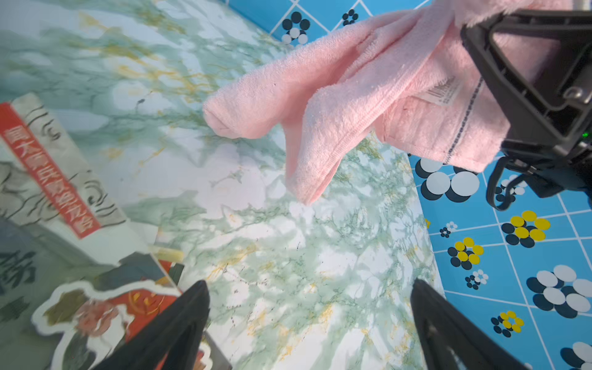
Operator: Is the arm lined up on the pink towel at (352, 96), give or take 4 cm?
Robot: No
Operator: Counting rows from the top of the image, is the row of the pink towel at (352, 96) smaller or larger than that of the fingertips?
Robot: The row number is smaller for the pink towel at (352, 96).
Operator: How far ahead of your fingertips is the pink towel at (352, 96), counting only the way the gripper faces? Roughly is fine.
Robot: 11 cm from the fingertips.
